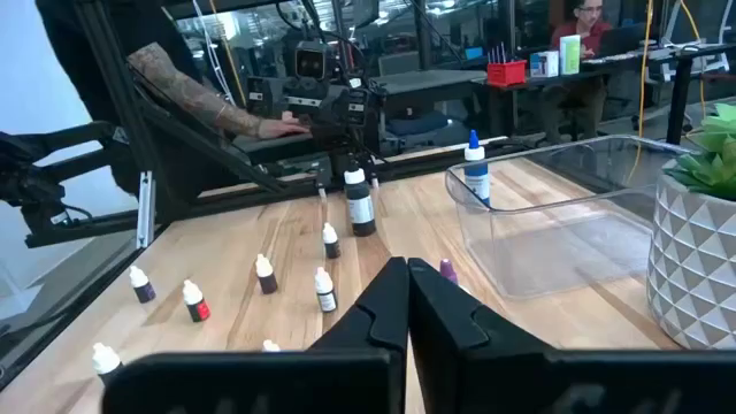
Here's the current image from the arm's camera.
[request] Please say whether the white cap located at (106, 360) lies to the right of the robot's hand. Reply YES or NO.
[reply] NO
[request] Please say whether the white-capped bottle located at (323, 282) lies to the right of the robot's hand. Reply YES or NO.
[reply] NO
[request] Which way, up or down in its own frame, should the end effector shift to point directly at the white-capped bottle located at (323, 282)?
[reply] In the gripper's own frame, the vertical direction toward the white-capped bottle located at (323, 282) is down.
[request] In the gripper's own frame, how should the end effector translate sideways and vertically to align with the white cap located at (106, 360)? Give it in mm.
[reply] To center the white cap located at (106, 360) on the tool axis, the gripper moves 242 mm left and 181 mm down.
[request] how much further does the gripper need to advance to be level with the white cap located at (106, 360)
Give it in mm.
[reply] The white cap located at (106, 360) is 159 mm ahead.
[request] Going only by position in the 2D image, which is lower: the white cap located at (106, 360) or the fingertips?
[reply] In the 2D image, the white cap located at (106, 360) appears lower than the fingertips.
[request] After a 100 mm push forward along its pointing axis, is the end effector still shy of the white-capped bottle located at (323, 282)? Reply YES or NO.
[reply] YES
